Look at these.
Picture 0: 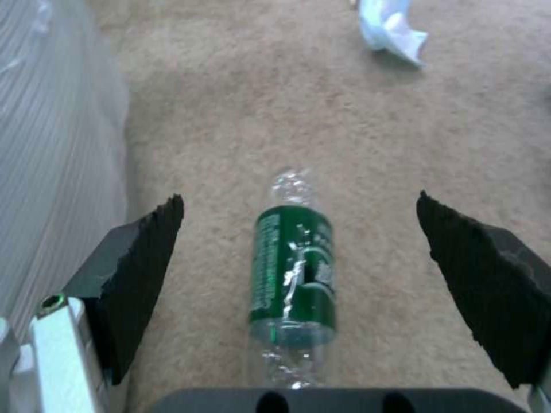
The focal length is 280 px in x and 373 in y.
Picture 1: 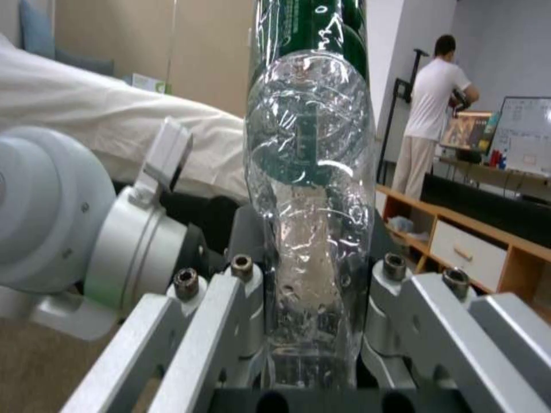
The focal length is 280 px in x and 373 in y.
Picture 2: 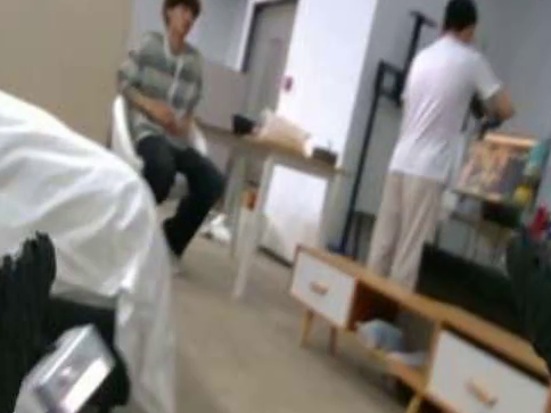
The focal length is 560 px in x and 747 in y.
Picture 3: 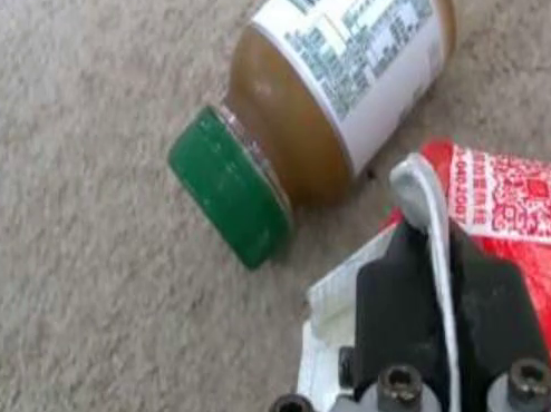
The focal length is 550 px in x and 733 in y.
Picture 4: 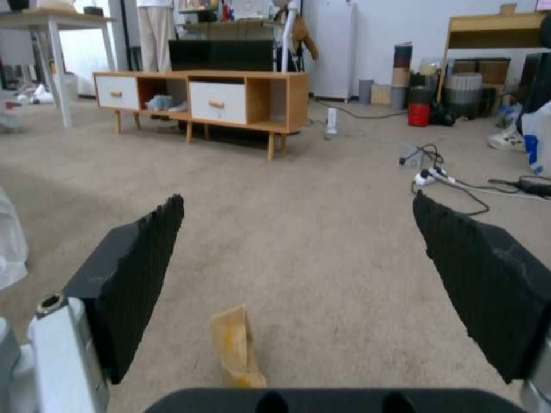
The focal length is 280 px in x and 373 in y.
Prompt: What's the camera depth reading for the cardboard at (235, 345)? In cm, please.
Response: Approximately 55.4 centimetres.

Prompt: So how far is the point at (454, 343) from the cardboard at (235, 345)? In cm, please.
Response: Approximately 49.8 centimetres.

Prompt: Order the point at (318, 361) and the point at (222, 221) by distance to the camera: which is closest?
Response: The point at (318, 361).

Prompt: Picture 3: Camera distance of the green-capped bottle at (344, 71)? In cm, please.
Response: Approximately 16.0 centimetres.

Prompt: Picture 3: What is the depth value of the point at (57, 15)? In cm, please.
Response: Approximately 33.3 centimetres.

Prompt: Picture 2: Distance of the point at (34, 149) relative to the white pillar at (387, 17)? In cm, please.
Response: Approximately 408.9 centimetres.

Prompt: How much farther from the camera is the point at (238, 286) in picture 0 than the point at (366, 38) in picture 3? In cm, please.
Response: 7.2 centimetres.

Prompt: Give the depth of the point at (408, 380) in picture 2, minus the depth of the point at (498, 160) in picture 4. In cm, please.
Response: 41.2 centimetres.

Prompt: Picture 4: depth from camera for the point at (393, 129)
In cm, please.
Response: Approximately 259.1 centimetres.

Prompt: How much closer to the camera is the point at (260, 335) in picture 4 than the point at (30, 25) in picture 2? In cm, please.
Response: 296.1 centimetres.

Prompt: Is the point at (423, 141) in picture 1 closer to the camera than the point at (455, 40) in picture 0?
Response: No.

